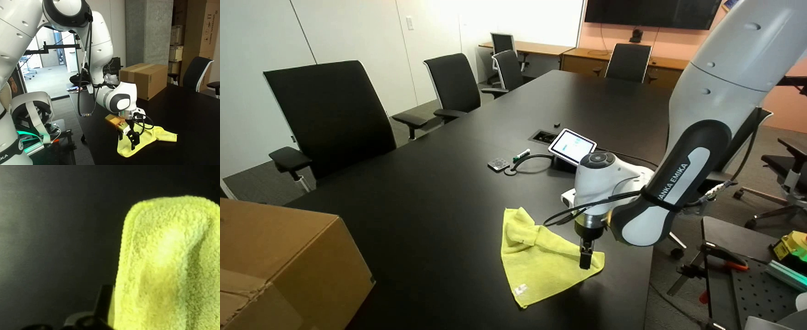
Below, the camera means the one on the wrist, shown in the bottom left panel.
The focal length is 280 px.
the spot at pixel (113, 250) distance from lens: 19 cm
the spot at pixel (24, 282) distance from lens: 21 cm
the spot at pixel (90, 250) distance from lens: 19 cm
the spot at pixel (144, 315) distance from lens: 18 cm
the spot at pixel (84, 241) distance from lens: 19 cm
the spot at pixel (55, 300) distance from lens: 20 cm
